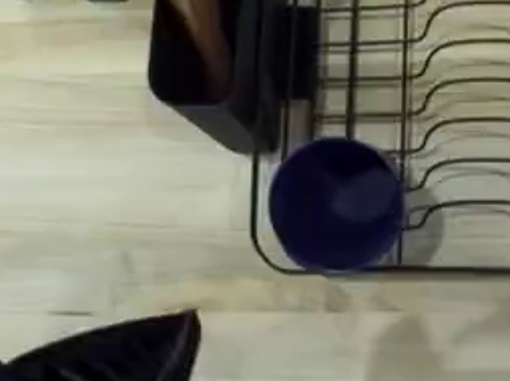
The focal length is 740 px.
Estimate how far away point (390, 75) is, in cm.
53.1
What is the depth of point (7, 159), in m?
0.55
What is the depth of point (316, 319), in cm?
50.9
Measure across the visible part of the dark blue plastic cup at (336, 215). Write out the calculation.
Real size ≈ 7.6 cm
Opposite edges: (336, 139), (336, 271)
Apparent size = 271 − 139 = 132 px
